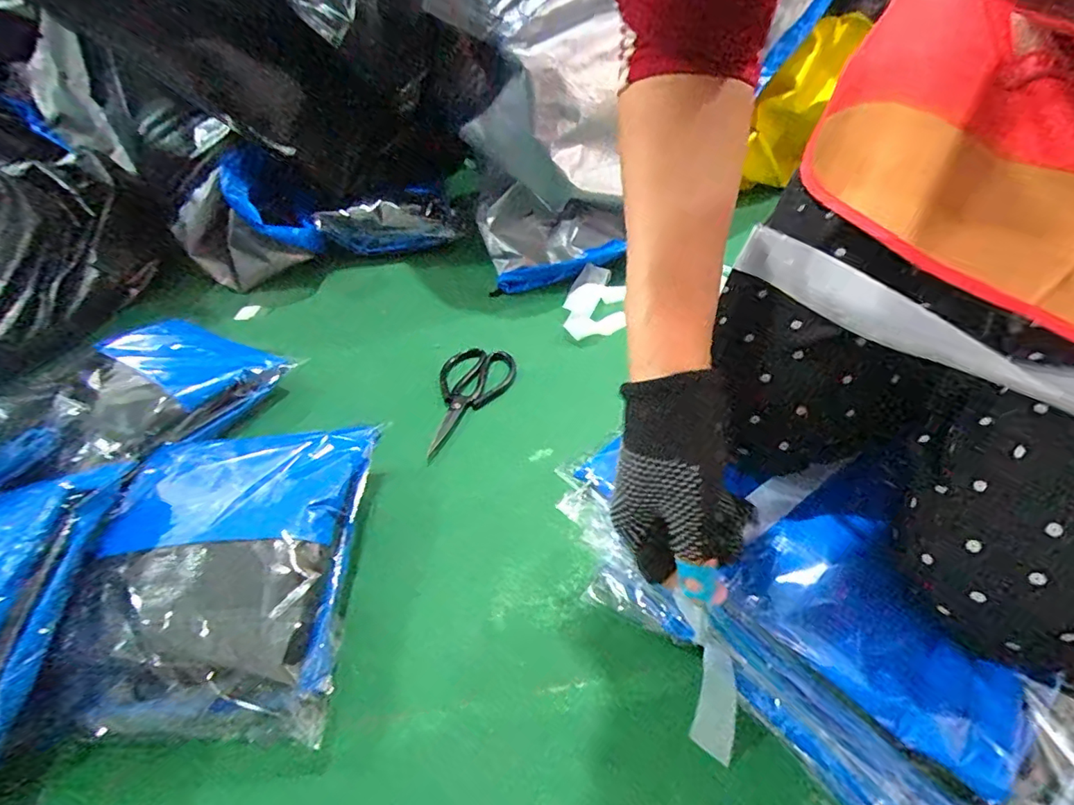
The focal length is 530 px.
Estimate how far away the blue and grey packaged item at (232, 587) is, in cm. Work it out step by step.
Edges: (57, 715), (377, 430)
Actual size ≈ 38.3 cm
Apparent size = √((377 - 57)² + (715 - 430)²) = 429 px
Distance from the camera = focal length × actual size / apparent size = 530 × 38.3 / 429 = 47.3 cm
